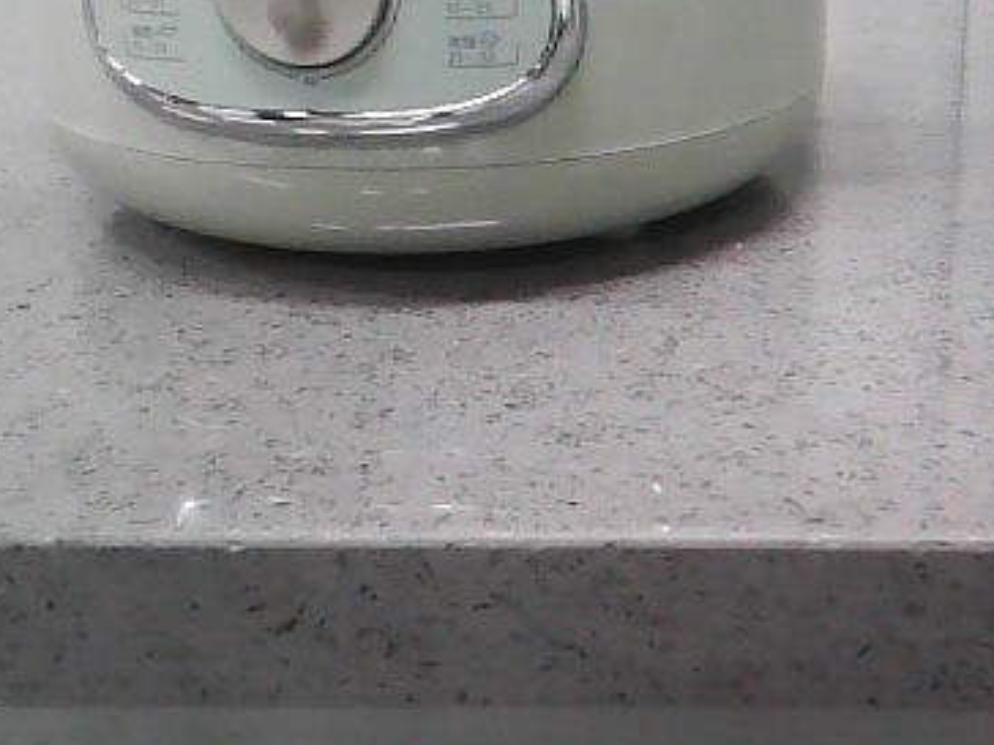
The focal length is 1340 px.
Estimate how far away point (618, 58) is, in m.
0.337
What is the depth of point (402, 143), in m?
0.330
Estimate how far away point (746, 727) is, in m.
0.292
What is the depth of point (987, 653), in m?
0.260
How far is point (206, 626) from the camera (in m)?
0.259
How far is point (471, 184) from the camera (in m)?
0.335
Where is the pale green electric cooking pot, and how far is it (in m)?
(288, 1), 0.296 m
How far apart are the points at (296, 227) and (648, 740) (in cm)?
15.5
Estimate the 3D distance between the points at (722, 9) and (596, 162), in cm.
5.3
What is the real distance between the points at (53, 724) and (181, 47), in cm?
15.7
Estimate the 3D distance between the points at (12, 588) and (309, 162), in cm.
12.3
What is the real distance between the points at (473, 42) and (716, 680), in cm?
15.6
